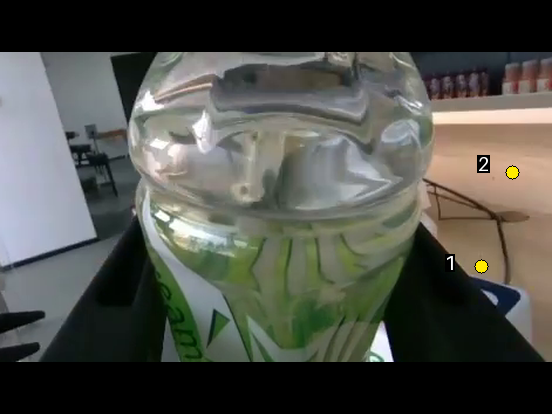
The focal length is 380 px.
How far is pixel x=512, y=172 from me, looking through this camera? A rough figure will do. 641 mm.
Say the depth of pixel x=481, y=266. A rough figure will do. 499 mm.
